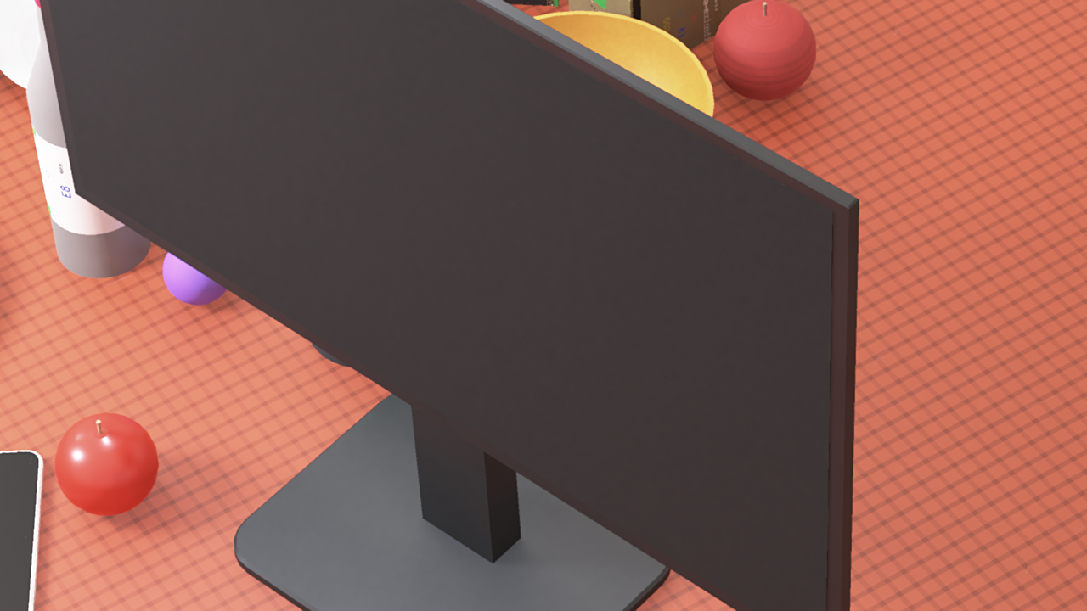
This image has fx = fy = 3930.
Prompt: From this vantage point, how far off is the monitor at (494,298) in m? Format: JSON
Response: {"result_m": 2.07}

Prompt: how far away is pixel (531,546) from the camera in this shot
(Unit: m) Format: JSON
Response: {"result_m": 2.29}

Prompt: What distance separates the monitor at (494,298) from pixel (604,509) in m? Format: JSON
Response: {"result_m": 0.14}

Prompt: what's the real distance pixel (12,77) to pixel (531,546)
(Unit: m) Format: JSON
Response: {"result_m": 0.52}

